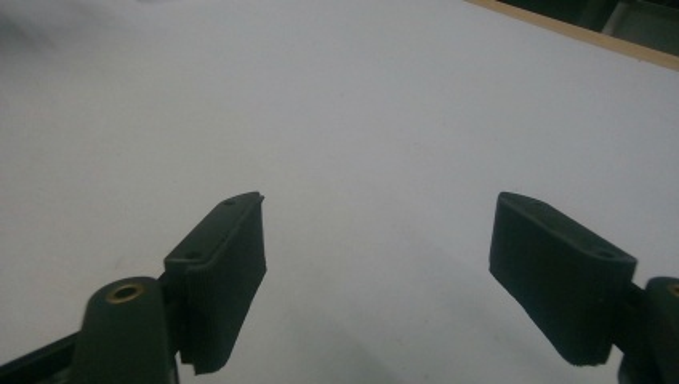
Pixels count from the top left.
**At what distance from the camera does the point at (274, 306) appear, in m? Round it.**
0.15 m

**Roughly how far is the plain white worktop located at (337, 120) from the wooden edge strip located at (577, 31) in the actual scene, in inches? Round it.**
13 in

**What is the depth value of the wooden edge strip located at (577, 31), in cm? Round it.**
39 cm

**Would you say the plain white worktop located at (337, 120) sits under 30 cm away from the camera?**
yes

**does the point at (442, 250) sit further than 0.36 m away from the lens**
no

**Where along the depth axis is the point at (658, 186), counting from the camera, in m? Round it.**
0.22 m

